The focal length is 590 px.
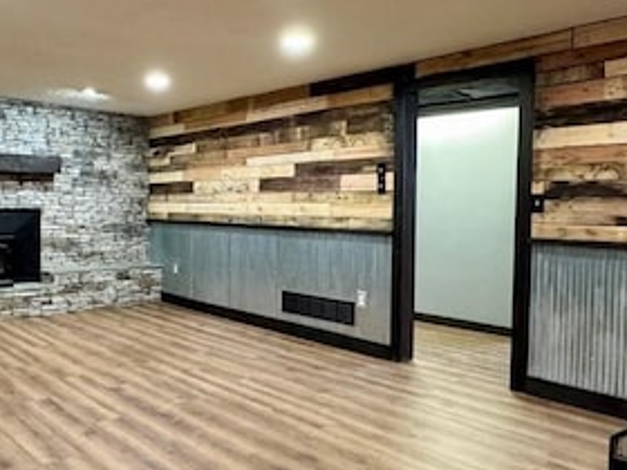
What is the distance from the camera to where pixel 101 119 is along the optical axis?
7075mm

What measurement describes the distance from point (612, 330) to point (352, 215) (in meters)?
2.18

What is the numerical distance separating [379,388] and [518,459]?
1.25 m

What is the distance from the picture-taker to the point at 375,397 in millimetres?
4134

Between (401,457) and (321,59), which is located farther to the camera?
(321,59)

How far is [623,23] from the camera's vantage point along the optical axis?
389 centimetres

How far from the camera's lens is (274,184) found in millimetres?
6067

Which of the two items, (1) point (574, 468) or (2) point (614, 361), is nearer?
(1) point (574, 468)

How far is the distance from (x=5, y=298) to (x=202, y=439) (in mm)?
3989

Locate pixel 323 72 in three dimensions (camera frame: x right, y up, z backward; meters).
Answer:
(0.03, 1.43, -5.24)

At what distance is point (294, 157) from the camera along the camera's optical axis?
588cm

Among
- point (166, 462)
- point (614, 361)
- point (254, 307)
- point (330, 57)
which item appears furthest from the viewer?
point (254, 307)

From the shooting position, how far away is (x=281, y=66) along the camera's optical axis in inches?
195

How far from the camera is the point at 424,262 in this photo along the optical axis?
7.02 m

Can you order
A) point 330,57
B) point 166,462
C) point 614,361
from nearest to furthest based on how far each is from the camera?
point 166,462 < point 614,361 < point 330,57

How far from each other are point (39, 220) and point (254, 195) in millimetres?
2632

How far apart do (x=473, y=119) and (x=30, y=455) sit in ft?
17.8

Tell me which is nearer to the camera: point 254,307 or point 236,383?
point 236,383

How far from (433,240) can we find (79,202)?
13.8 feet

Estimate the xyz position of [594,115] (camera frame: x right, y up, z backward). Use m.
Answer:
(1.68, 0.76, -4.03)

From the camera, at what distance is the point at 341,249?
5505mm

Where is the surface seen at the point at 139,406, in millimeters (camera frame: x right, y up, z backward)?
(-1118, -1073, -3607)

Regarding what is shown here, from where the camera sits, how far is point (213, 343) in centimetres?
540
